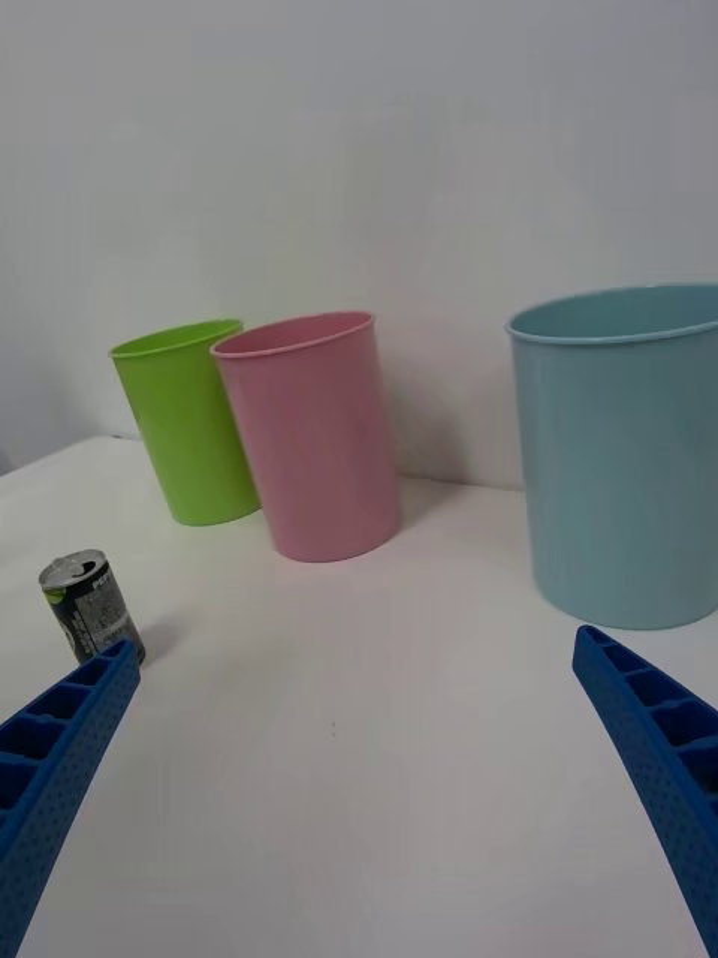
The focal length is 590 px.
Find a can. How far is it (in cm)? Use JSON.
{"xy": [86, 596], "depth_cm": 45.5}
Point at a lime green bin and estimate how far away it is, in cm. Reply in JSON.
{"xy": [175, 394], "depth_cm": 66.3}
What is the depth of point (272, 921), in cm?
29.7
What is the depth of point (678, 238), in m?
0.485
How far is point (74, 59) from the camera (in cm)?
76.8
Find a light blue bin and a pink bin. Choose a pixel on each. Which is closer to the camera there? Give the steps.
Light blue bin: at (620, 421), depth ≈ 37.4 cm
Pink bin: at (310, 413), depth ≈ 53.7 cm
Compare the depths: 37.4 < 53.7
Closer: light blue bin
